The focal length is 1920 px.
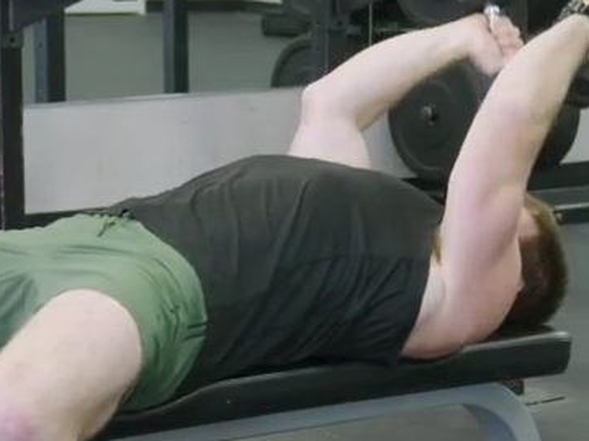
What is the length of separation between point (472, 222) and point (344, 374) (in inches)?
9.0

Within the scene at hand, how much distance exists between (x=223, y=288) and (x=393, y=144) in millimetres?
3644

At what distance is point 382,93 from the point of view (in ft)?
8.28

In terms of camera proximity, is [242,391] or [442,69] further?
[442,69]

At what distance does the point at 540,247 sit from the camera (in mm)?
2379

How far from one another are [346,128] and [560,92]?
0.36 meters

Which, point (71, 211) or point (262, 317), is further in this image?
point (71, 211)

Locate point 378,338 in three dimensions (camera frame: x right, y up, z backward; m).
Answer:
(0.10, -0.14, -2.22)

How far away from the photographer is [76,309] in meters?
2.00

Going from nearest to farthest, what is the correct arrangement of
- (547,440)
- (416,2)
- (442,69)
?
(442,69) < (547,440) < (416,2)

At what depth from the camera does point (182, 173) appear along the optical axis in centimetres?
537

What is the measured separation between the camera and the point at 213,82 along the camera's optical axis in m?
5.67

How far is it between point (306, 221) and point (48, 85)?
3193 mm

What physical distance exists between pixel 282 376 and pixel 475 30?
1.86 feet

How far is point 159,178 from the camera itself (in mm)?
5321

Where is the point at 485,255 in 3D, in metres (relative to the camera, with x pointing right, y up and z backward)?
(0.22, -0.04, -2.21)

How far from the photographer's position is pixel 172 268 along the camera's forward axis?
2.12 m

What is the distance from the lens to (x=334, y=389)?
2.21 metres

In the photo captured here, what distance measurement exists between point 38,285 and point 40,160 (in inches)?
119

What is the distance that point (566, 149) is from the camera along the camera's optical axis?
551 cm

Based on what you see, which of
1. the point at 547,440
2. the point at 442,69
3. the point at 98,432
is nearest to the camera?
the point at 98,432

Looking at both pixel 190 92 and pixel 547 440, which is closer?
pixel 547 440

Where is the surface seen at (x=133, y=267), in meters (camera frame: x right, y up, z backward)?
(-0.18, -0.05, -2.09)
